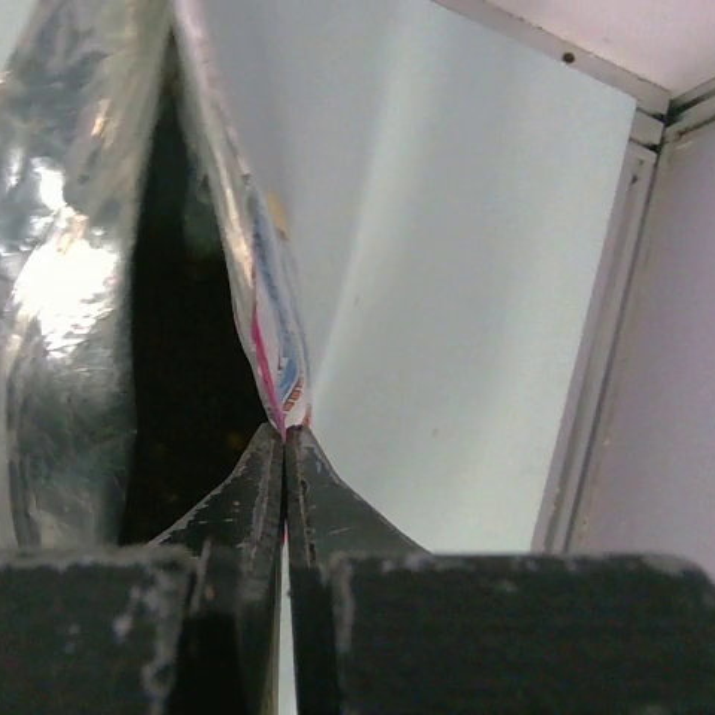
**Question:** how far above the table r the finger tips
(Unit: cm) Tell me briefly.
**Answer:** The drop is 30.4 centimetres.

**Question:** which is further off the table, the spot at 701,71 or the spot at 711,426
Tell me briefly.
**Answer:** It's the spot at 711,426.

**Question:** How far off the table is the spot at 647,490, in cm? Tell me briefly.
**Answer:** Its height is 1.5 centimetres.

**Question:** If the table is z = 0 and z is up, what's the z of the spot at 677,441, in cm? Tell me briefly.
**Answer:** Its height is 3.4 centimetres.

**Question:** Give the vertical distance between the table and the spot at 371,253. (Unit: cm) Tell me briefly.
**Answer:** Its height is 0.0 centimetres.

